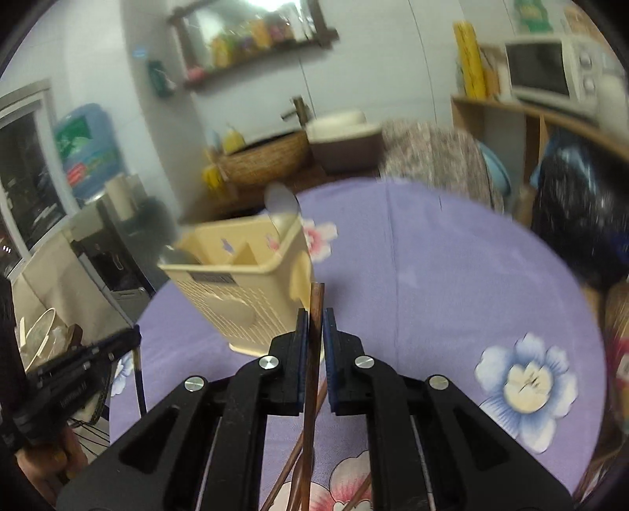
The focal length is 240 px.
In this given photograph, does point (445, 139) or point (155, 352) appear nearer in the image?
point (155, 352)

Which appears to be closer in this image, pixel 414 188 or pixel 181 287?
pixel 181 287

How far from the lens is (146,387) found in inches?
10.08

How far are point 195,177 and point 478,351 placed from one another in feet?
3.926

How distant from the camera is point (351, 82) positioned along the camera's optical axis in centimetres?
90.5

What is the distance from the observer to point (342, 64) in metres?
0.852

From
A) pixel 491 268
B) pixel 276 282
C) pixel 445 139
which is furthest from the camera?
pixel 445 139

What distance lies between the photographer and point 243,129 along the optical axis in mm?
1067

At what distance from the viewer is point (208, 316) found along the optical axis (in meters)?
0.251

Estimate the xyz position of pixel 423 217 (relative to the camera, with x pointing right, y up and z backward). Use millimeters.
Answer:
(204, 68, -415)

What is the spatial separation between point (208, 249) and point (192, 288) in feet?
0.213

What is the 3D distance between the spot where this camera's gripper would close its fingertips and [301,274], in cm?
7.1

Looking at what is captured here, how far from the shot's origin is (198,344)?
1.025 ft

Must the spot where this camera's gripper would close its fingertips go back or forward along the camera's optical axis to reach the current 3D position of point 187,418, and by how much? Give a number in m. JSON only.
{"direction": "back", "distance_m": 0.085}

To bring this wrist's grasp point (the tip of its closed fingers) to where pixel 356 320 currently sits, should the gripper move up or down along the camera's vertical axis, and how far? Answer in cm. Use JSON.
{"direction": "down", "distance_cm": 4.6}

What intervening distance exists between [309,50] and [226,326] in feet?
3.820

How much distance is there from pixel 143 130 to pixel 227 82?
489 millimetres

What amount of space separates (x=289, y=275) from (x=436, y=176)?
674 millimetres

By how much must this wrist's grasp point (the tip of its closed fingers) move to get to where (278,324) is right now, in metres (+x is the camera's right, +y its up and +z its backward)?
(-0.034, -0.027, -0.082)

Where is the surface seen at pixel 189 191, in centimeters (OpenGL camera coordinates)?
(-56.5, 28.4, -96.1)

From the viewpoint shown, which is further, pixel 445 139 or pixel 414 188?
pixel 445 139

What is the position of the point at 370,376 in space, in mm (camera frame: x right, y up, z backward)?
(17, -37, -66)

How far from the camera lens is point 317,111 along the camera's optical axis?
3.291 ft

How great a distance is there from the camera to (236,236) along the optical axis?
9.67 inches

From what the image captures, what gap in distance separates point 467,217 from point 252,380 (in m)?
0.455

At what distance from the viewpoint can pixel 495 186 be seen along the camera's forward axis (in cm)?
69.6

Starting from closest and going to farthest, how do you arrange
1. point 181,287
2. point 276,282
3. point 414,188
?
1. point 276,282
2. point 181,287
3. point 414,188
